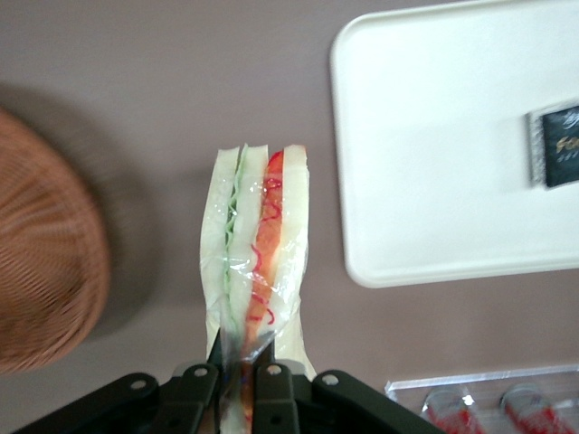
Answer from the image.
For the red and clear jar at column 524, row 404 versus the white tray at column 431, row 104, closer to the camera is the white tray.
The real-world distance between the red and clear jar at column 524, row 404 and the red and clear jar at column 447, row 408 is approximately 0.09 metres.
